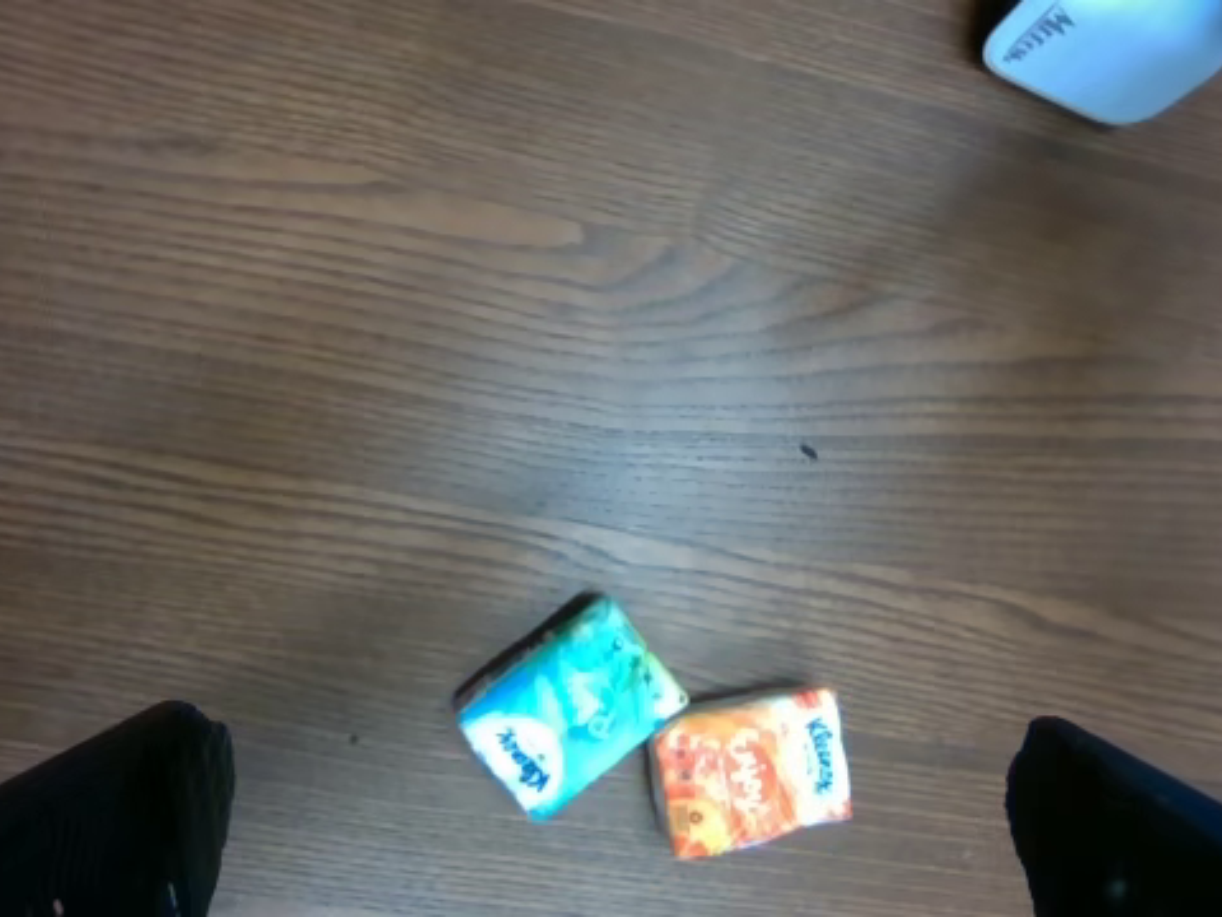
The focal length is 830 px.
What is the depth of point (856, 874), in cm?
35.6
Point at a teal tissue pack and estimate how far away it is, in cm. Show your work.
Location: (571, 704)
Endpoints: (490, 767), (643, 645)
Span in the image = √((643 − 490)² + (767 − 645)²) = 196 px
True span ≈ 7.3 cm
Distance from the camera = focal length × true span / span in the image = 830 × 7.3 / 196 = 30.9 cm
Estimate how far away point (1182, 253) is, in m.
0.392
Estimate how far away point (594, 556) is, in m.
0.340
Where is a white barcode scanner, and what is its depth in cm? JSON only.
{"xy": [1108, 54], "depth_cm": 34.3}
